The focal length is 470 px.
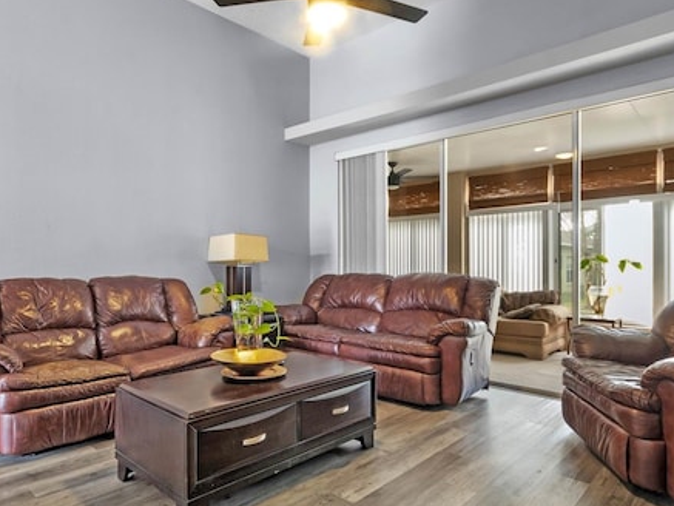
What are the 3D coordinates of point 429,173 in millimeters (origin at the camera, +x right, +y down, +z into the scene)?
(1013, -876, 5296)

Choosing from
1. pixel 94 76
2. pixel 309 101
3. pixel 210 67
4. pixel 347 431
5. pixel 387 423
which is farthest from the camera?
pixel 309 101

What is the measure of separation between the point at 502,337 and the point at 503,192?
1.79 m

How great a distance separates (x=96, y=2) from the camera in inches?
163

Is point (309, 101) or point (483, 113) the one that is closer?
point (483, 113)

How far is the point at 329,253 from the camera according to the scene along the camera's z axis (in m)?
6.12

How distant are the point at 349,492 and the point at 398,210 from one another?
379 cm

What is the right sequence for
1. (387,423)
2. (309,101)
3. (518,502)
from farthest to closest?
(309,101) > (387,423) > (518,502)

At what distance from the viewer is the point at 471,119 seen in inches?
190

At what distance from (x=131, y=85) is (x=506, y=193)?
4.00m

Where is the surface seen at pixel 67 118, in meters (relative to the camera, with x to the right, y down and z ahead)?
(-2.33, -1.16, 3.91)

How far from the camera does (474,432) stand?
10.3 ft

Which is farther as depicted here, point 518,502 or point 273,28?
point 273,28

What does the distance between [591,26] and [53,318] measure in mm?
4931

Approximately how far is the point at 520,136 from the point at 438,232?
124cm

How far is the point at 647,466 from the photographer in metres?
2.26

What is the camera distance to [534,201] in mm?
4898

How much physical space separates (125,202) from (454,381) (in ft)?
10.9

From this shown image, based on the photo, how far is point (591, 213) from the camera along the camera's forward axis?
4301 millimetres

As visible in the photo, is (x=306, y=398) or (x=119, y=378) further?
(x=119, y=378)

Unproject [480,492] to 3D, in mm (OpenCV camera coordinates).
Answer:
(702, 1187, 2306)

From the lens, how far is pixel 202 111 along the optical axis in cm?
502

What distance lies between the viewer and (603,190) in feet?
14.0
